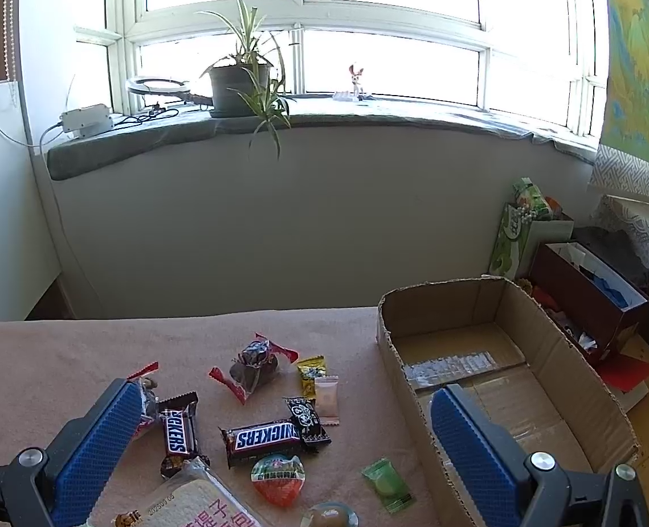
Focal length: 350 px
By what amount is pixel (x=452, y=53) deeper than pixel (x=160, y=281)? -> Approx. 0.533 m.
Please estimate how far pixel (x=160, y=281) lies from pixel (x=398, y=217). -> Approx. 0.596 m.
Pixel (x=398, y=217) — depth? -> Approx. 0.824 m.
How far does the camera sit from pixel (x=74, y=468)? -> Approx. 0.055 m.
